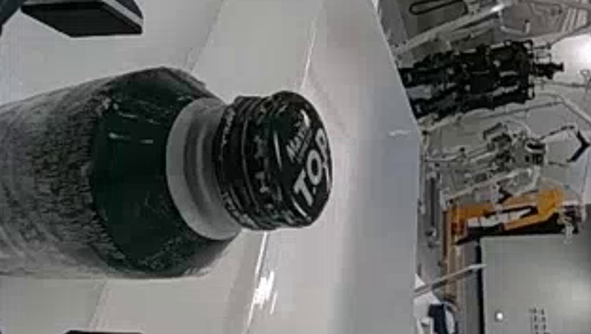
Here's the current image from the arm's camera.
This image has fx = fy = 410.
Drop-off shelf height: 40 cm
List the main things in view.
Capped bottle, pale surface, gripper fingers, dark machinery, orange object
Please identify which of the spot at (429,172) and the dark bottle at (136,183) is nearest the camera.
the dark bottle at (136,183)
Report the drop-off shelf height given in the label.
The drop-off shelf height is given as 40 cm.
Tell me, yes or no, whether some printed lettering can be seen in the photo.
Yes, there is printed lettering in view.
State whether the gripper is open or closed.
It looks open.
